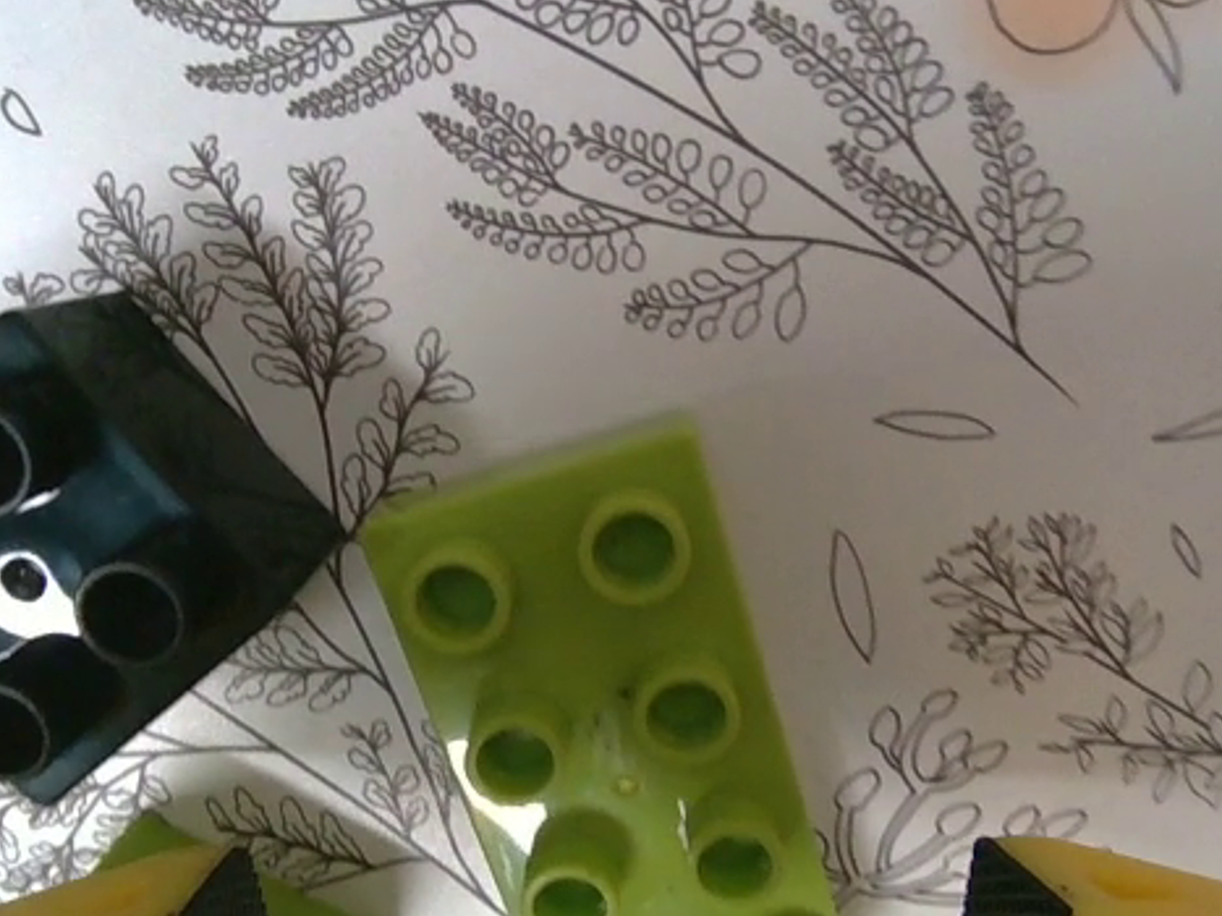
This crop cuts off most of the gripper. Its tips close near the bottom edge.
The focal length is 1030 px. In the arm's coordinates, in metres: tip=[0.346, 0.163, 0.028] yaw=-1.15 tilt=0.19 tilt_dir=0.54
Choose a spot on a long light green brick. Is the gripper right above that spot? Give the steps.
Long light green brick: pixel (629, 778)
Spot straight below the gripper: (617, 874)
Error right in the picture ≈ 0.001 m
Error up in the picture ≈ 0.008 m
Picture right, in the arm's axes = (cos(yaw), sin(yaw)) = (cos(-1.15), sin(-1.15)) = (0.408, -0.913)
Picture up, in the arm's axes = (-sin(yaw), cos(yaw)) = (0.913, 0.408)
Move = error right × picture right + error up × picture up = 0.001 × (0.408, -0.913) + 0.008 × (0.913, 0.408) = (0.008, 0.002) m
Goal = tip + move = (0.346, 0.163) + (0.008, 0.002) = (0.354, 0.165) m
Length of the move = √(0.008² + 0.002²) = 0.008 m
Lined up (within 0.02 m)? 0.008 < 0.02, so yes
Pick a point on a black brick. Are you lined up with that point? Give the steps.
Black brick: pixel (51, 543)
Spot straight below the gripper: (617, 874)
Error right in the picture ≈ -0.045 m
Error up in the picture ≈ 0.034 m
Picture right, in the arm's axes = (cos(yaw), sin(yaw)) = (cos(-1.15), sin(-1.15)) = (0.408, -0.913)
Picture up, in the arm's axes = (-sin(yaw), cos(yaw)) = (0.913, 0.408)
Move = error right × picture right + error up × picture up = -0.045 × (0.408, -0.913) + 0.034 × (0.913, 0.408) = (0.013, 0.055) m
Goal = tip + move = (0.346, 0.163) + (0.013, 0.055) = (0.359, 0.218) m
Length of the move = √(0.013² + 0.055²) = 0.057 m
Lined up (within 0.02 m)? 0.057 ≥ 0.02, so no
